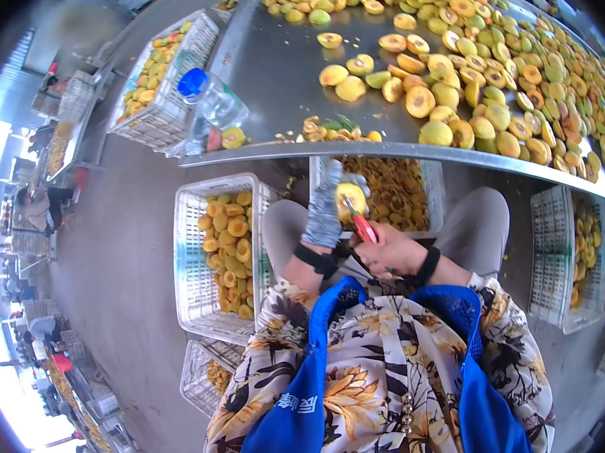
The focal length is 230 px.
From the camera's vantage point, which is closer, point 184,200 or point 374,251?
point 374,251

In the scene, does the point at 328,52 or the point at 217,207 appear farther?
the point at 217,207

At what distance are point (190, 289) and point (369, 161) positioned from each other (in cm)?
80.1

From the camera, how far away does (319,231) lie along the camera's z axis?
34.6 centimetres

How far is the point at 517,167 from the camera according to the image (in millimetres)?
309

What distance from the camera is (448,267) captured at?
0.928 feet

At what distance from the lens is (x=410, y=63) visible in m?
0.40

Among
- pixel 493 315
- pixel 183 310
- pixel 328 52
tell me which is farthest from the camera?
pixel 183 310

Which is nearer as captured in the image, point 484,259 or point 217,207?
point 484,259

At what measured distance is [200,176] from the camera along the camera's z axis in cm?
107.6

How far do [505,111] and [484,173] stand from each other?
1.643 feet

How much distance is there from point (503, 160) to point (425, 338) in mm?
387

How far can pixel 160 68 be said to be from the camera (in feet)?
1.80

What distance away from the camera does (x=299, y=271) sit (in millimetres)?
352

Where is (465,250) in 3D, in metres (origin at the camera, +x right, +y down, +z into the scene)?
(0.323, 0.045, 0.377)

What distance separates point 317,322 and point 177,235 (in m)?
0.68

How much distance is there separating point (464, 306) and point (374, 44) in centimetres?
65.7

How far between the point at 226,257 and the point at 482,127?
849 mm

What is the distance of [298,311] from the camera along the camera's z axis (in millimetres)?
341

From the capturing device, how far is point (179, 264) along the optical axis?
2.464ft

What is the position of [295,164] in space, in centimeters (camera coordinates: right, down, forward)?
(-2.9, -25.0, 92.0)

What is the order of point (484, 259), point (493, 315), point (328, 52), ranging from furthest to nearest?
point (328, 52) > point (484, 259) > point (493, 315)

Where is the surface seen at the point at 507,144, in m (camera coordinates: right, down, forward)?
(0.425, -0.177, 0.315)
